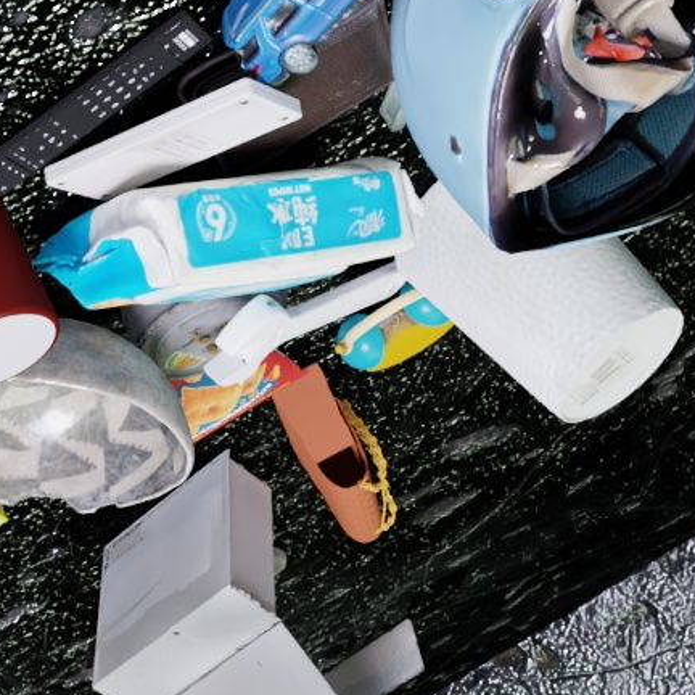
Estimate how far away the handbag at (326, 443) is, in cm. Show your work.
Edge pixels: (292, 380), (388, 529)
Physical size parallel to the image plane ≈ 14.9 cm
Apparent size = √((388 - 292)² + (529 - 380)²) = 177 px
Focal length ≈ 1480 px
Distance from the camera = focal length × physical size / apparent size = 1480 × 14.9 / 177 = 124.6 cm
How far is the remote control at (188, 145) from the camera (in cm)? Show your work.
Edge pixels: (57, 189), (284, 93)
Physical size parallel to the image plane ≈ 12.9 cm
Apparent size = √((284 - 57)² + (189 - 93)²) = 246 px
Distance from the camera = focal length × physical size / apparent size = 1480 × 12.9 / 246 = 77.6 cm
